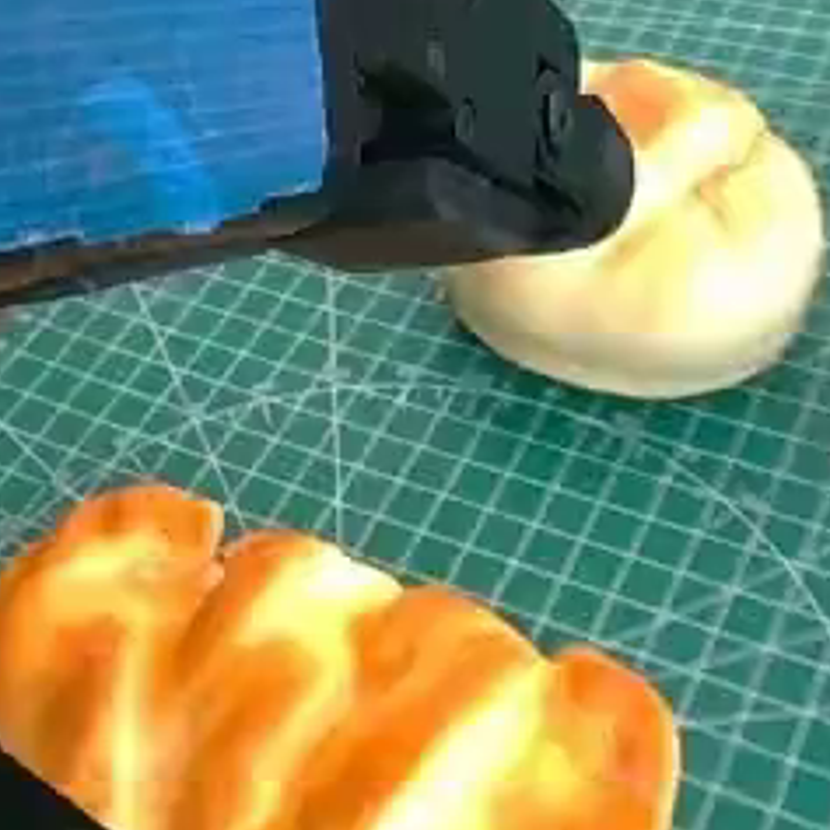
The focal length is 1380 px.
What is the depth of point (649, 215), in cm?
25.9
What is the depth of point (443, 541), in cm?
26.6
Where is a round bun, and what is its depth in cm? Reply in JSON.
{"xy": [653, 250], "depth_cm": 25.7}
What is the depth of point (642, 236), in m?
0.258
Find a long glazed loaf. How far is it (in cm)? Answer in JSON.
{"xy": [330, 754], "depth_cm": 19.1}
